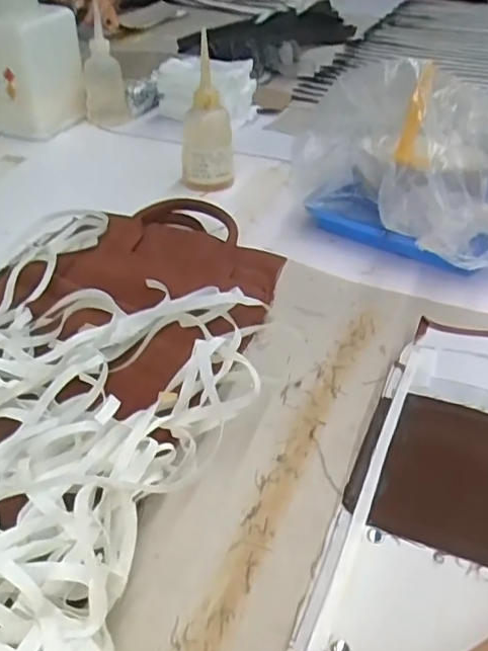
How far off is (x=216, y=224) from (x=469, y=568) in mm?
438

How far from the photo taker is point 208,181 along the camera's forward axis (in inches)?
29.39

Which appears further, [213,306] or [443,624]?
[213,306]

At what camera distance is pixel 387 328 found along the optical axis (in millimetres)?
533

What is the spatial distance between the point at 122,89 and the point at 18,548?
81.5 cm

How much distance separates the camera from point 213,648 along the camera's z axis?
30.8cm

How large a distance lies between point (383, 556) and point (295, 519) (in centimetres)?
5.7

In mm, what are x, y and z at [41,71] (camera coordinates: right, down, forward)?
(-295, -370, 862)

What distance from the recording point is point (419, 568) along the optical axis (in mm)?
345

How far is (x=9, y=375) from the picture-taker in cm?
41.9

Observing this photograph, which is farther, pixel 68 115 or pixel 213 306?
pixel 68 115

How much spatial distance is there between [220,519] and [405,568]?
0.113m

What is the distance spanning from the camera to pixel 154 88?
3.299 feet

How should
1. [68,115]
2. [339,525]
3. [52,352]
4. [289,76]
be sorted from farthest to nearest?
[289,76] > [68,115] > [52,352] > [339,525]

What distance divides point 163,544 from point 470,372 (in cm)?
27.1

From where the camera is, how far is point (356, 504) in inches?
14.85

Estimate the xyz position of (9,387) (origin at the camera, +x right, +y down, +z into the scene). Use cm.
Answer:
(-16.2, 4.3, 40.9)

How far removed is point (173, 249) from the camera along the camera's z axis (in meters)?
0.616

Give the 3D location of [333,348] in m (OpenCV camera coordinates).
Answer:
(0.077, 0.020, 0.510)

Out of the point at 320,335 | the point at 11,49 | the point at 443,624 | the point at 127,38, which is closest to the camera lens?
the point at 443,624

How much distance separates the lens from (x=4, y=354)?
1.452ft

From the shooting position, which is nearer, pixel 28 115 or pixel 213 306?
pixel 213 306

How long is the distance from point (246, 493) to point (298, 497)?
34mm
